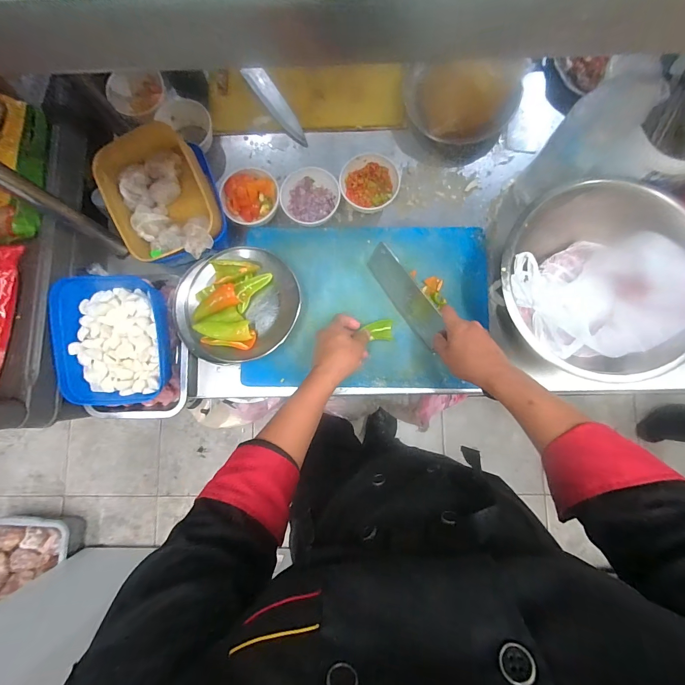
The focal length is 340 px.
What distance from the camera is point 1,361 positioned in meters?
0.524

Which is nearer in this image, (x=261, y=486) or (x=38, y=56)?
(x=261, y=486)

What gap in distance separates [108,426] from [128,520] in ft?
1.498

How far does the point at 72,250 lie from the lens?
58.9 centimetres

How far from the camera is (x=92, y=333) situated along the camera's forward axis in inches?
22.50

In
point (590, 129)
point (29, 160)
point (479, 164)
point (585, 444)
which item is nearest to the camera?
point (585, 444)

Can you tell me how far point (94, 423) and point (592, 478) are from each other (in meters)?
1.728

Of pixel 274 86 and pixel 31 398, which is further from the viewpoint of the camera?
pixel 274 86

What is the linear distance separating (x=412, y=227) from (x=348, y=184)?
0.146 m

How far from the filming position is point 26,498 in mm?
1452

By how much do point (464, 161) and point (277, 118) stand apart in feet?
1.245

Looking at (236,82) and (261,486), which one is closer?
(261,486)

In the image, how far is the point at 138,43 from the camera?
0.693m

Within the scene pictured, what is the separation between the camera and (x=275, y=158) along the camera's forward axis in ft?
2.236

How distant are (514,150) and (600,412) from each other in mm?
1214

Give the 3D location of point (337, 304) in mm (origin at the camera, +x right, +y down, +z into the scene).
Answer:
(-9, -71, 630)

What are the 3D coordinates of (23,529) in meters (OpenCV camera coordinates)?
(-1.152, 0.674, 1.225)

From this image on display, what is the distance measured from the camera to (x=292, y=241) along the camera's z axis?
2.036 ft

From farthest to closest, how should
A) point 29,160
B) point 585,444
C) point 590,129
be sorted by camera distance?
point 29,160
point 590,129
point 585,444

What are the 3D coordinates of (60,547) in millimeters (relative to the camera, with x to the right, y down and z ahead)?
(-1036, 751, 1246)

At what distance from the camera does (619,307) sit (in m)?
0.528

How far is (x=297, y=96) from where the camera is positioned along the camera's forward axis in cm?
68.5

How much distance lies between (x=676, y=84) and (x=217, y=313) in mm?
834
